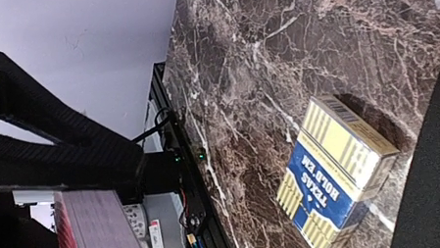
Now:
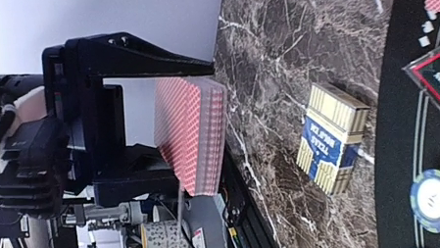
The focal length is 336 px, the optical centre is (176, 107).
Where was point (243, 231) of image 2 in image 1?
[204, 243]
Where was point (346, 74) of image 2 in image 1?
[365, 90]
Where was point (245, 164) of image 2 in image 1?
[207, 166]
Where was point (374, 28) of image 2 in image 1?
[425, 31]
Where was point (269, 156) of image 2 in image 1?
[238, 168]
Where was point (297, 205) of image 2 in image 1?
[272, 240]
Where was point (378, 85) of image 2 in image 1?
[420, 123]
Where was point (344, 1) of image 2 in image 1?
out of view
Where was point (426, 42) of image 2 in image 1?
out of view
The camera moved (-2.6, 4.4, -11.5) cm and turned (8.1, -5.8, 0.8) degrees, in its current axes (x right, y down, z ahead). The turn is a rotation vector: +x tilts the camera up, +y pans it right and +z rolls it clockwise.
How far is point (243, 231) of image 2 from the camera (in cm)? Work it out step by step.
Same point in image 1: (204, 243)
Lens distortion: too large to triangulate
Depth by eye ≈ 51.5 cm
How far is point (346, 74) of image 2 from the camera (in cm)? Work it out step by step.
Same point in image 1: (365, 90)
Lens distortion: too large to triangulate
Depth by eye ≈ 28.5 cm
